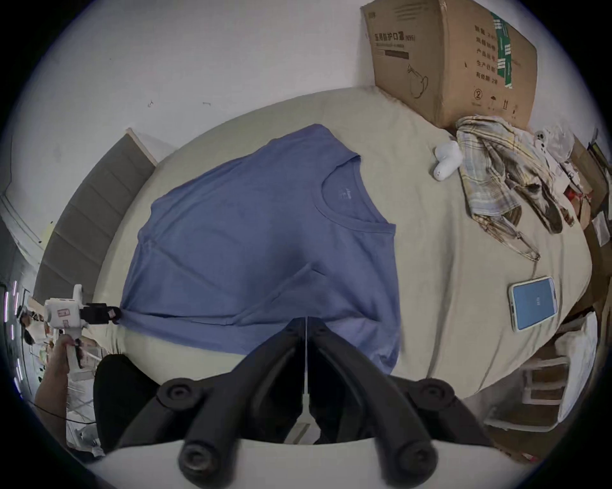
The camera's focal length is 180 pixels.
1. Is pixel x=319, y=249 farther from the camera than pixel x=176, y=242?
No
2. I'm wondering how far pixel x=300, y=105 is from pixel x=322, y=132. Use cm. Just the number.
40.0
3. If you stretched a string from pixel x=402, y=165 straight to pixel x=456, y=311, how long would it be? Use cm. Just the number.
28.6
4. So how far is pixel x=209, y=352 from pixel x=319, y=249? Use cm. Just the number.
23.6
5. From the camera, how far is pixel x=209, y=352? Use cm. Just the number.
22.2
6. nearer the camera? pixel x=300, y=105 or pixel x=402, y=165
pixel x=402, y=165
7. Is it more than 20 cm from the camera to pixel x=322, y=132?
Yes
